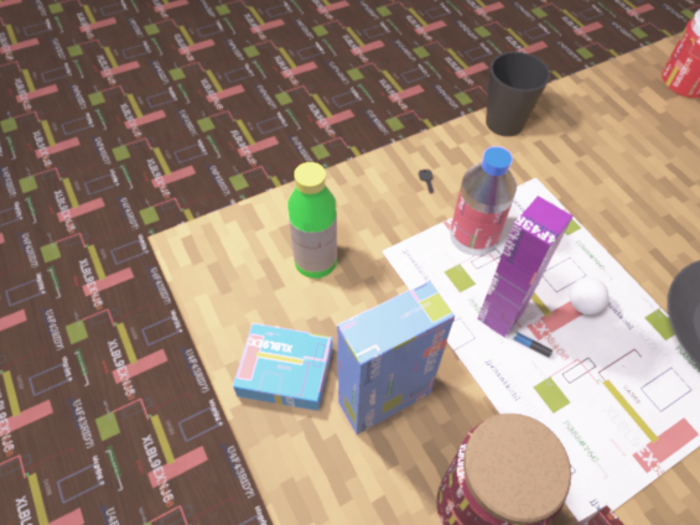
<question>how far the point at (x=6, y=129) from the box @ (x=284, y=367)
Answer in cm. Spell it out.</question>
<answer>one hundred sixty-eight centimetres</answer>
<question>Would you say the box @ (x=284, y=367) lies more than 120 centimetres from where the camera is? (yes/no)</question>
<answer>no</answer>
<question>distance camera the point at (x=512, y=518)
Answer in cm. Spell it out.</question>
<answer>forty-four centimetres</answer>
<question>Depth-wise, how much farther is the point at (x=154, y=287) than the cup @ (x=509, y=100) in cm? Spell it out.</question>
<answer>eighty-one centimetres</answer>
<question>Tell me the distance from the camera to the point at (x=231, y=14). Answer in cm. Spell it out.</question>
<answer>two hundred twenty-three centimetres</answer>
<question>Which is at less depth: the point at (x=6, y=129) or the point at (x=454, y=139)?</question>
<answer>the point at (x=454, y=139)</answer>
<question>I want to know how far the point at (x=512, y=417) is from the camera. Answer in cm. Spell it out.</question>
<answer>forty-seven centimetres</answer>
